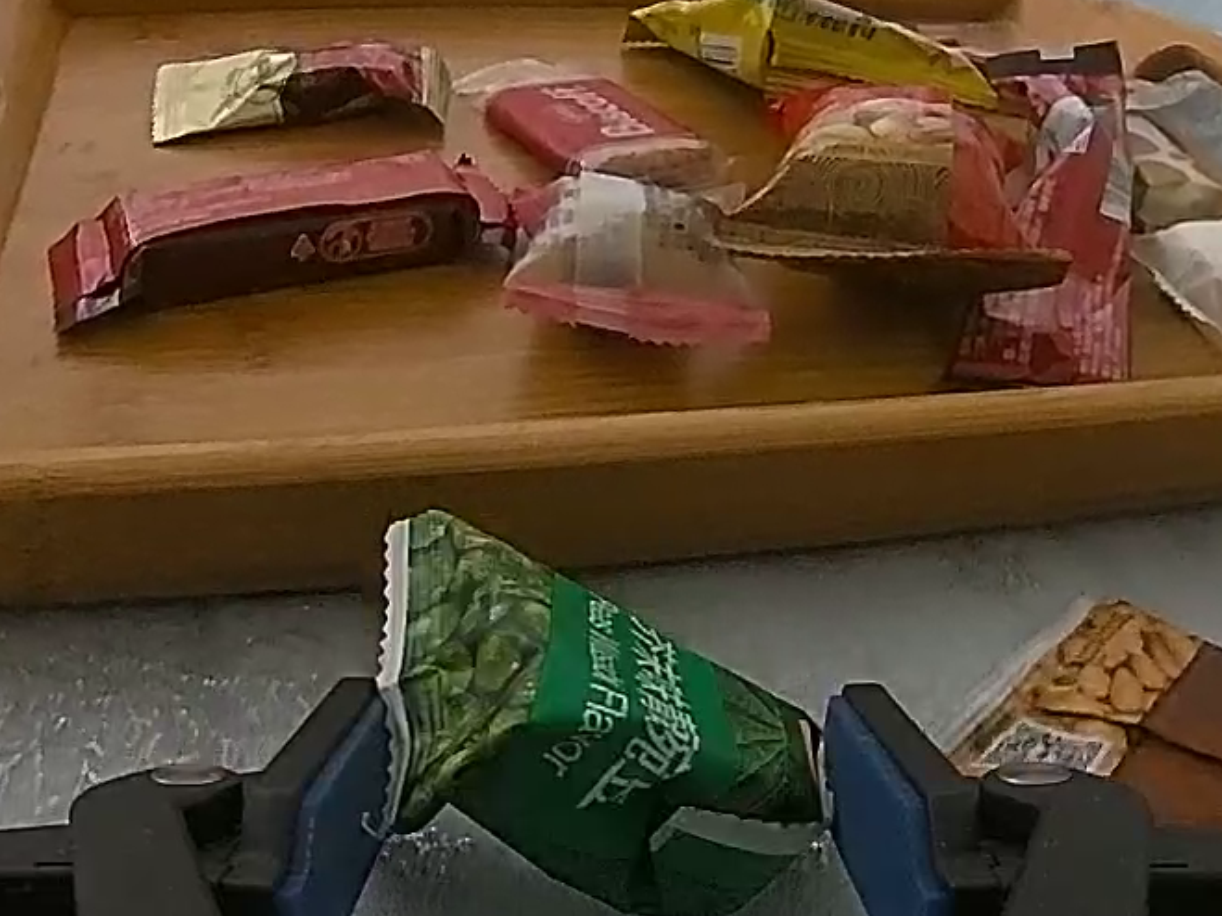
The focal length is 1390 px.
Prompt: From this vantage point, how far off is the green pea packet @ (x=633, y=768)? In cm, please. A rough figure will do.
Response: Somewhere near 14 centimetres.

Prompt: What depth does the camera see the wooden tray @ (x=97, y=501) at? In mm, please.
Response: It's roughly 185 millimetres from the lens.

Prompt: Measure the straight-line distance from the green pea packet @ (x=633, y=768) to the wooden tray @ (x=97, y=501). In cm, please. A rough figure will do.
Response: Around 9 centimetres, point to point.

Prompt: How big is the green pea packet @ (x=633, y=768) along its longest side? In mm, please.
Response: About 48 millimetres.

